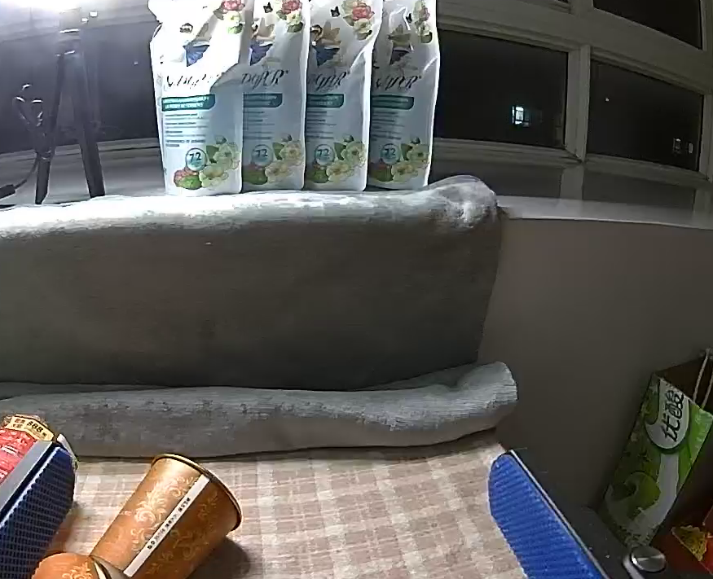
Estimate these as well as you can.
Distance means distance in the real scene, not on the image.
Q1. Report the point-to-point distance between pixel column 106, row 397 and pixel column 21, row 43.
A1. 101.2 cm

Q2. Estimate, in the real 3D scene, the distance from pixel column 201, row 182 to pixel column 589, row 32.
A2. 124.6 cm

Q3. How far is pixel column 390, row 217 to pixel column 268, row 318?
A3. 13.1 cm

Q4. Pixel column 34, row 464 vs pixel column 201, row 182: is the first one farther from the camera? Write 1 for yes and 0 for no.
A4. 0

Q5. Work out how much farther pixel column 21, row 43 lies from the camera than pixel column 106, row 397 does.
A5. 50.6 cm

